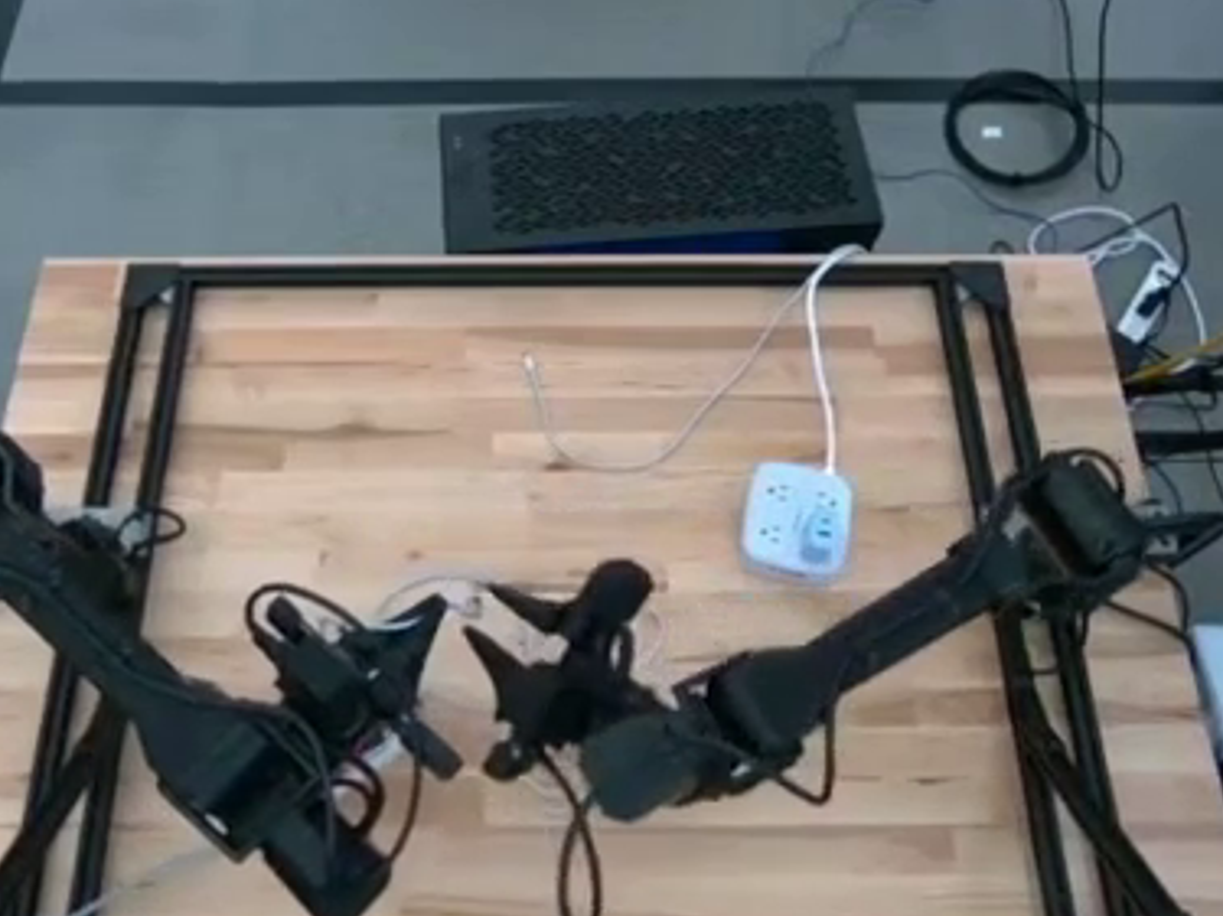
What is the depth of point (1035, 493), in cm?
69.8
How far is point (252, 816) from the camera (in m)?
0.671
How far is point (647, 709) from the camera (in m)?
0.726
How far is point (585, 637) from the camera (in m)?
0.760
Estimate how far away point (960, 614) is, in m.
0.650
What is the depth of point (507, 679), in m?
0.769
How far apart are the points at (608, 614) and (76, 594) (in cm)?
34.7
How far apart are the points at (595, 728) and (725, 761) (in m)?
0.096
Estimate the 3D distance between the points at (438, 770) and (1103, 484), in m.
0.478
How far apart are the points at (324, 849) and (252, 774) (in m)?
0.066
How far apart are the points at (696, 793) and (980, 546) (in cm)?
25.3
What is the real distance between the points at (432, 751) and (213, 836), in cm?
14.6
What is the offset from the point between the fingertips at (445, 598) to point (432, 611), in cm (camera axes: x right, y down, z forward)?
-0.9, 0.8, -1.2
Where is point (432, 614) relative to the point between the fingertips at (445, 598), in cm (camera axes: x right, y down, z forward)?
-0.8, 1.0, -1.3
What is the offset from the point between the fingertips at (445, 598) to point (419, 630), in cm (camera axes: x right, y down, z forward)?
-1.7, 2.0, -2.1
